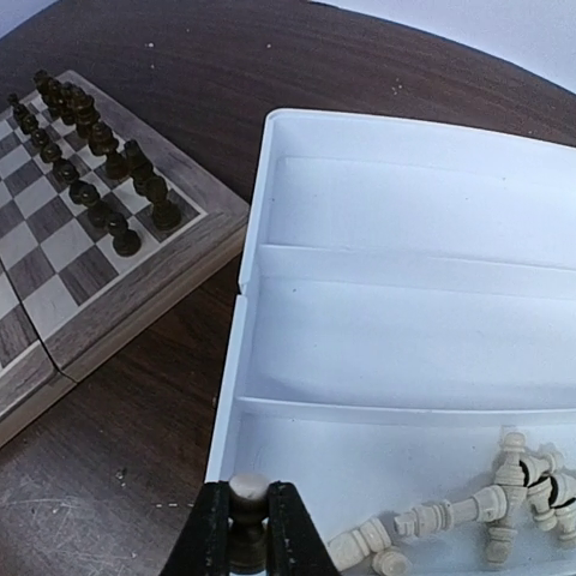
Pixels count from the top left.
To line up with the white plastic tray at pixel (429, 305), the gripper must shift right.
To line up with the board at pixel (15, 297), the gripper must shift left.
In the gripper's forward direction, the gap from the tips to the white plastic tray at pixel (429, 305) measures thirteen centimetres.
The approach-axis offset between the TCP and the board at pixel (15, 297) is fourteen centimetres.
